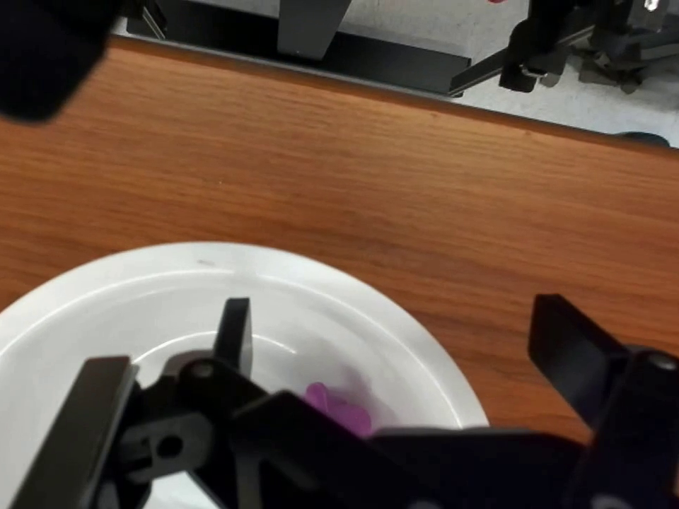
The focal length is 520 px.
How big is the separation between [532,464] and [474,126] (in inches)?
7.07

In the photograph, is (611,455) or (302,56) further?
(302,56)

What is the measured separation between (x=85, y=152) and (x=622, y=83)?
43.05 inches

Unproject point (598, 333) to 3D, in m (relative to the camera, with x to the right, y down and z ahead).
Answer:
(0.066, 0.020, 0.138)

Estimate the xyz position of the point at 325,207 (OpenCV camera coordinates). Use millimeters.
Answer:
(-7, -22, 239)

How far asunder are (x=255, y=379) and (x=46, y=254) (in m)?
0.110

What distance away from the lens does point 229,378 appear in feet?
0.365

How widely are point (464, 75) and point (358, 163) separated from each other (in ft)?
0.909

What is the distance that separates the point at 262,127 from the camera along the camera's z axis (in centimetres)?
22.9

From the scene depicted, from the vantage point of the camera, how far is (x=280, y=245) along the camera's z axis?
0.239 m

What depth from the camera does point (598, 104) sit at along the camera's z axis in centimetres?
106.6

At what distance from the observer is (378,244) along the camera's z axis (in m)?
0.246

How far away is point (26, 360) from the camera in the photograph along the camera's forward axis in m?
0.175

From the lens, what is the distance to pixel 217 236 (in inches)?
9.21

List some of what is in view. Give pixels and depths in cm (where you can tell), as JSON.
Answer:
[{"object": "bowl", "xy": [84, 289], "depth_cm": 16.2}, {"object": "grapes", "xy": [346, 412]}]

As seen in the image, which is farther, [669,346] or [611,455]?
[669,346]

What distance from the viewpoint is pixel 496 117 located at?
0.244 m

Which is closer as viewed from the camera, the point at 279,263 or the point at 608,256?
the point at 279,263
